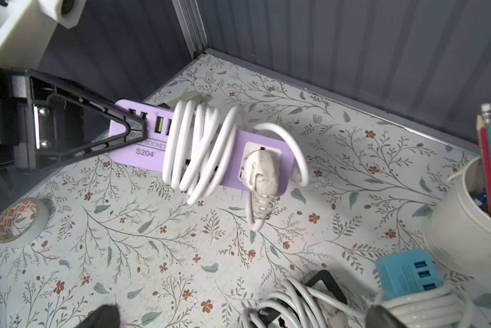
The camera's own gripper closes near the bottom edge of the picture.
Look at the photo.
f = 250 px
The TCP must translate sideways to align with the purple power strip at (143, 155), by 8.4 cm to the left.
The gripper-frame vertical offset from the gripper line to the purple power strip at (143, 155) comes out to 0.9 cm up.
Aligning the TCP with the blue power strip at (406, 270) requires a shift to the right.
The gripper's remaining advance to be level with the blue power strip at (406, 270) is 14.3 cm.
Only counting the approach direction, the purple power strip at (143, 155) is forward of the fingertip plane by 13.0 cm.
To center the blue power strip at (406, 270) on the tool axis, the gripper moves 17.7 cm to the right and 12.2 cm down.
